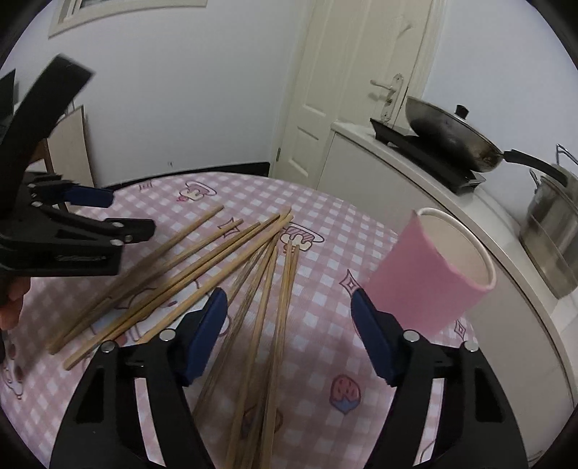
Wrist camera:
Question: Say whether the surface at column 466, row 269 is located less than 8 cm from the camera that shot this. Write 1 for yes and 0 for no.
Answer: 0

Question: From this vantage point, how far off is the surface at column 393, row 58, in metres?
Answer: 0.675 m

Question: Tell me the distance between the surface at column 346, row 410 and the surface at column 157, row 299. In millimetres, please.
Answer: 171 mm

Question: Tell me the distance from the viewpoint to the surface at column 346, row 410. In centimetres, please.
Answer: 12.3 cm

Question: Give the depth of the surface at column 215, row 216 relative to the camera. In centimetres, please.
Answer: 25.2 cm

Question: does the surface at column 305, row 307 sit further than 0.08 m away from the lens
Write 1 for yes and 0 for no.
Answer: 1

